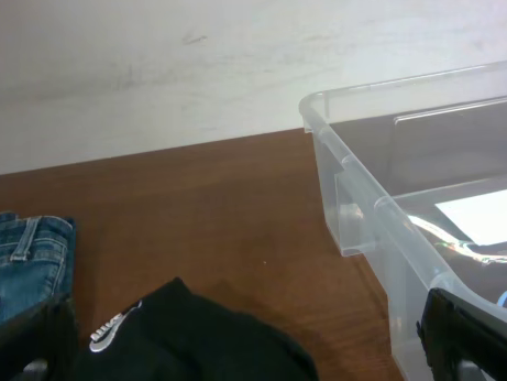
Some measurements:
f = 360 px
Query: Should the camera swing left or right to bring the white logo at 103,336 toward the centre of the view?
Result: left
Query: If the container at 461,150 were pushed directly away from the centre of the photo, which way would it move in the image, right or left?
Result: right
